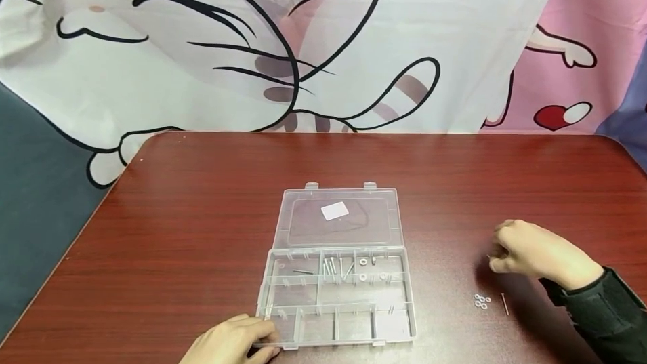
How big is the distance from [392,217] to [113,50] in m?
0.54

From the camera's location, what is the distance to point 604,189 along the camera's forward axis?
20.89 inches

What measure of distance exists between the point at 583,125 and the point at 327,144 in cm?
55.9

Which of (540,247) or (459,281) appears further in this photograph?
(459,281)

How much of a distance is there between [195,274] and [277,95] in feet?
1.17

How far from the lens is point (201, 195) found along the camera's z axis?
0.59 metres

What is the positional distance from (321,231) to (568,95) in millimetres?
559

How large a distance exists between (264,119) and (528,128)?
0.56 m

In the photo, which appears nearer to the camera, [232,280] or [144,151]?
[232,280]

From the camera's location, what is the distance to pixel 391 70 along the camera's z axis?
0.55m

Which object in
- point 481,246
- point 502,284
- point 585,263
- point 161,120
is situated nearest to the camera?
point 585,263

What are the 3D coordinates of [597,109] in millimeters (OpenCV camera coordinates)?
(558, -163, 573)

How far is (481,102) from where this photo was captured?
0.59 metres

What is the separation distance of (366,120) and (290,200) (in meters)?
0.24

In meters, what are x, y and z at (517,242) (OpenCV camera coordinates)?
(0.230, 0.081, 0.358)

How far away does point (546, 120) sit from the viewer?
0.61 meters

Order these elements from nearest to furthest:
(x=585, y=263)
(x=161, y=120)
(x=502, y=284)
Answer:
1. (x=585, y=263)
2. (x=502, y=284)
3. (x=161, y=120)

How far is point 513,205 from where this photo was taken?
52.6 centimetres

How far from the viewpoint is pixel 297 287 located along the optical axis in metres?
0.48

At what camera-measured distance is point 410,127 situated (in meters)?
0.66

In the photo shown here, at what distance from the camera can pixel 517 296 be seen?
1.404 feet

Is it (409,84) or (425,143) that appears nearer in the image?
(409,84)

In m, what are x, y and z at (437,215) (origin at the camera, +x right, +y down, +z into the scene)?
(0.194, 0.065, 0.535)
